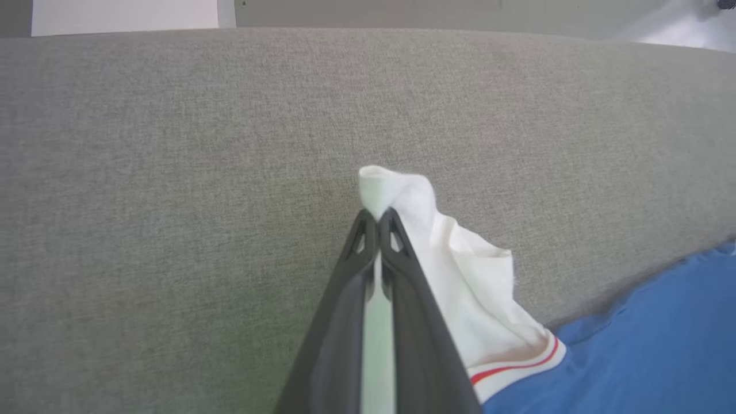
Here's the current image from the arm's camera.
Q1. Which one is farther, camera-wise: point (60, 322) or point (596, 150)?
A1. Point (596, 150)

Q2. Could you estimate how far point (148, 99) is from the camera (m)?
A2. Around 0.134 m

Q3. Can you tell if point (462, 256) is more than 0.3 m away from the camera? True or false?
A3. False

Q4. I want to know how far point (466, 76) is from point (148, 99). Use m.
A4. Around 0.180 m

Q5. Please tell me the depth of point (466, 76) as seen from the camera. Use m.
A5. Around 0.180 m

